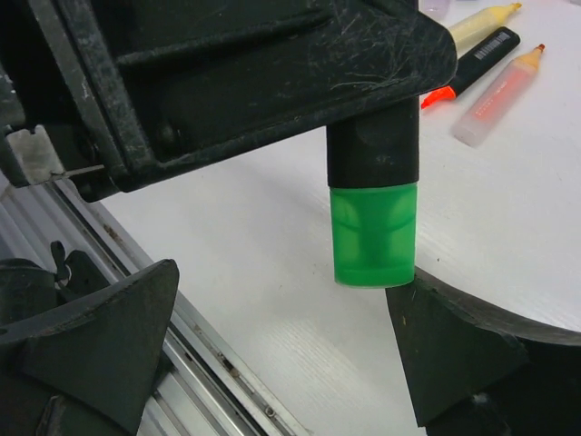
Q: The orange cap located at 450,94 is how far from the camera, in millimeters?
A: 316
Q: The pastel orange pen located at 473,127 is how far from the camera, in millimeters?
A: 300
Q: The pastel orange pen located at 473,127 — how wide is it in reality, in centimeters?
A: 2.4
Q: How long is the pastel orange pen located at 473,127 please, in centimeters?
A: 10.3
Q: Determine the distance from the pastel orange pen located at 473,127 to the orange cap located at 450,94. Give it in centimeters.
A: 3.9
